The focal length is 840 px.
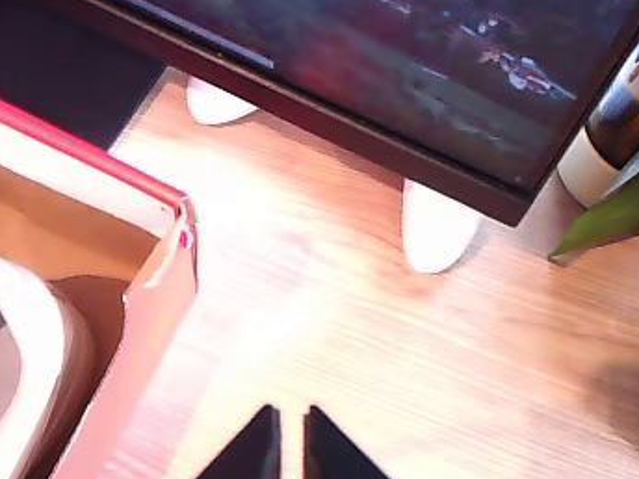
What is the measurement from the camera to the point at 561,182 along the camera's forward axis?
16.78 inches

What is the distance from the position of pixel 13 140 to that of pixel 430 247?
0.601 feet

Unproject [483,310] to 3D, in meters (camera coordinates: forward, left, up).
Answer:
(0.396, -0.076, -0.033)

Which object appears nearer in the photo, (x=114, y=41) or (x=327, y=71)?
(x=327, y=71)

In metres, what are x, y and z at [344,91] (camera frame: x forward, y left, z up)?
(0.279, -0.008, 0.049)

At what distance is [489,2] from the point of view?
0.223m

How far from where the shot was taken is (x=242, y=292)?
0.391 metres

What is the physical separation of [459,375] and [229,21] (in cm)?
19.2

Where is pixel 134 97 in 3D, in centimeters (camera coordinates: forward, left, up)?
(42.1, 9.3, 7.2)

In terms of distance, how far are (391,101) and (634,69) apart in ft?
0.418

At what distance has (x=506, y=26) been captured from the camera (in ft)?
0.742

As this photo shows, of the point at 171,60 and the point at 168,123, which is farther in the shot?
the point at 168,123

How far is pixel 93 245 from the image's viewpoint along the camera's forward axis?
0.375 meters

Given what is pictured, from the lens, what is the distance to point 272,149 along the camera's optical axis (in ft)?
1.388

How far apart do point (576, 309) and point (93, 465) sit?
22.7 cm

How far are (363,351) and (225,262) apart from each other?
7.7cm

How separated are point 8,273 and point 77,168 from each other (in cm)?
4.4

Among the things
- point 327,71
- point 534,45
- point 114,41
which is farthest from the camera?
point 114,41

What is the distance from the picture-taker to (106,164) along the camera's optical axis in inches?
11.39

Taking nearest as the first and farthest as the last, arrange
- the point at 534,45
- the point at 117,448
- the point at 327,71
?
the point at 534,45
the point at 327,71
the point at 117,448

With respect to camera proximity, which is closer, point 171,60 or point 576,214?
point 171,60

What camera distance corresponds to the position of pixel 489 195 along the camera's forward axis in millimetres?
284

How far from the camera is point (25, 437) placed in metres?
0.287
